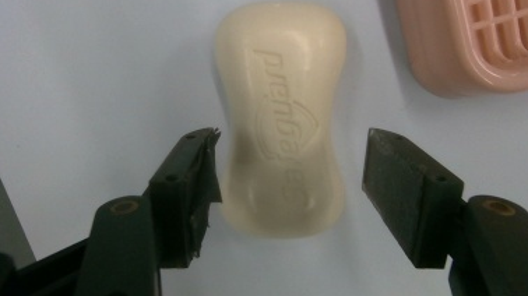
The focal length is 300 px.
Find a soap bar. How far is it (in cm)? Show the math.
Pixel: (282, 112)
Opposite edges: (280, 2), (280, 238)
Apparent span = 238 - 2 = 236 px
Real span ≈ 9.4 cm
Depth = focal length × real span / apparent span = 300 × 9.4 / 236 = 11.9 cm
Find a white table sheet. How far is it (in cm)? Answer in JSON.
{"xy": [85, 46], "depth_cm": 13.7}
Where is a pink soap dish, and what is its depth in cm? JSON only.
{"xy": [482, 25], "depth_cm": 10.4}
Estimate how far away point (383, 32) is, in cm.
13.7
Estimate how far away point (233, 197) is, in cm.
12.1
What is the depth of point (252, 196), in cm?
11.8
